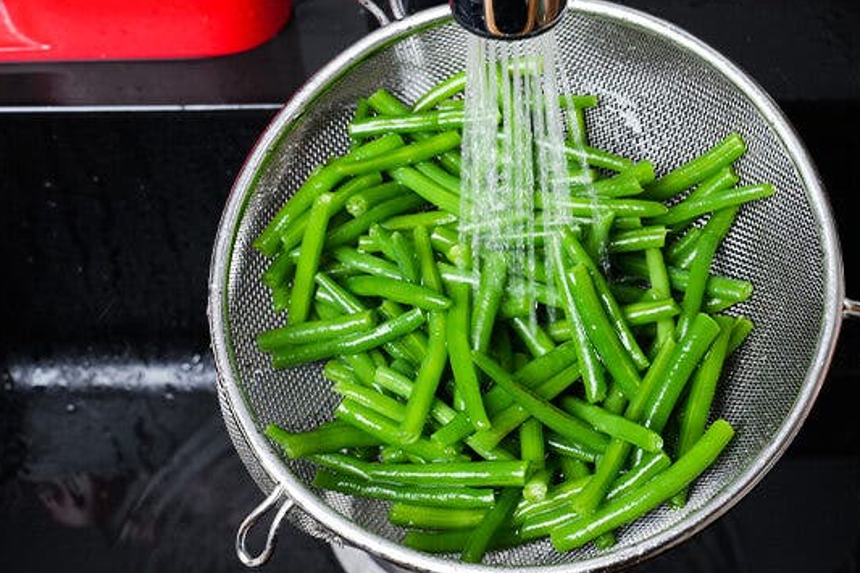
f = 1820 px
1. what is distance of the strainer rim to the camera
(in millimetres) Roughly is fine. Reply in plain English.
About 544 millimetres from the camera.
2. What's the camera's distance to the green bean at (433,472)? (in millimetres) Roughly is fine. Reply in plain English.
Approximately 573 millimetres.
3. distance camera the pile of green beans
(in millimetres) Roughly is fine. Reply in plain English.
It's about 600 millimetres away.
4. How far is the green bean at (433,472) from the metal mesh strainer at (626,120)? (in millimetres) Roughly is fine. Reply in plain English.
It comes to 150 millimetres.
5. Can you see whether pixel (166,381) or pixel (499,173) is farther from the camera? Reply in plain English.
Pixel (166,381).
